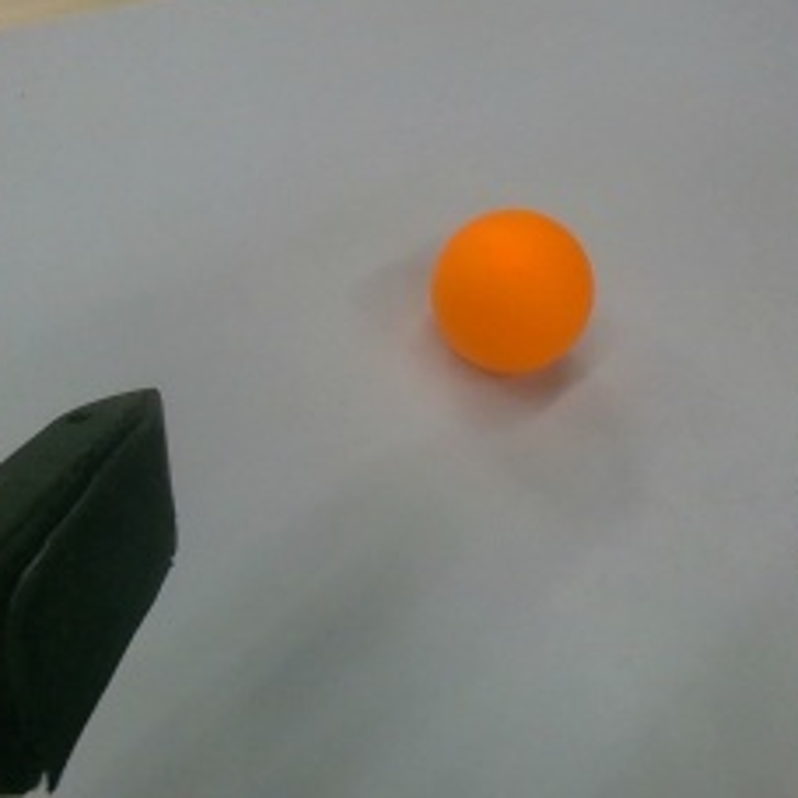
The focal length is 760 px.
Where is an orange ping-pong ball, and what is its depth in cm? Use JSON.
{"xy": [512, 271], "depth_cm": 17.3}
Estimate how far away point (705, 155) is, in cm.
27.4
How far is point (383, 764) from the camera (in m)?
0.138
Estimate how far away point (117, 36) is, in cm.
25.8
